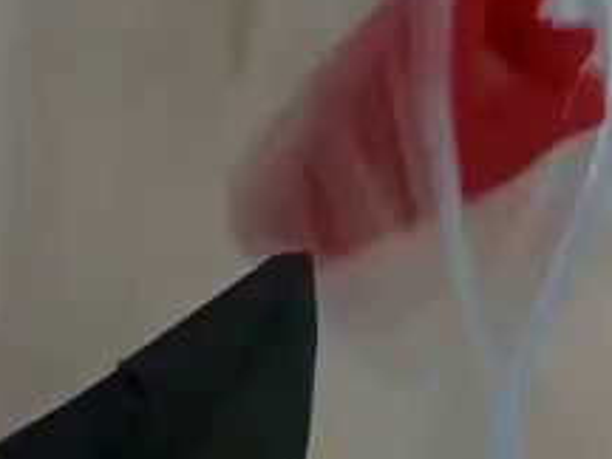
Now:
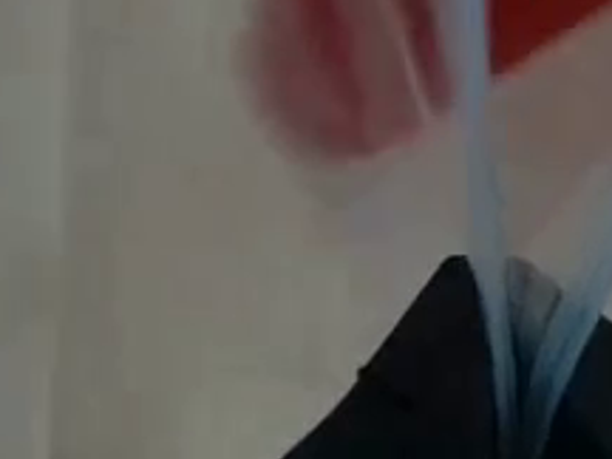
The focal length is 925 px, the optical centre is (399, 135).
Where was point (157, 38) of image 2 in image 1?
[78, 214]
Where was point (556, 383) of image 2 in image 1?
on the gripper
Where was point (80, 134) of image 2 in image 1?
[10, 300]
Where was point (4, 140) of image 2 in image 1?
out of view
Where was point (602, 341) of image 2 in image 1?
on the gripper
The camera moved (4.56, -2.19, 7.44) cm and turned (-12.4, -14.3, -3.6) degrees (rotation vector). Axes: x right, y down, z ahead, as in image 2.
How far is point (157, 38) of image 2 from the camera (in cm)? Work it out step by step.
Match in image 1: (78, 214)
Lens distortion: small
With the camera's turn undone = (78, 214) rotated by (12.4, 14.3, 3.6) degrees = (322, 1)
Disparity in x = 322 − 157 = 165 px
Pixels from centre = 322 − 399 = -77 px
Depth = (focal length × move right − pixels from centre × move ahead) / disparity = (925 × 4.56 − (-77) × 7.44) / 165 = (4218 − (-572.88)) / 165 = 4790.88 / 165 = 29.0 cm
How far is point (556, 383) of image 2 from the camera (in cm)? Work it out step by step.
Match in image 1: it moves with the camera, so can't triangulate
Depth ≈ 7.5 cm
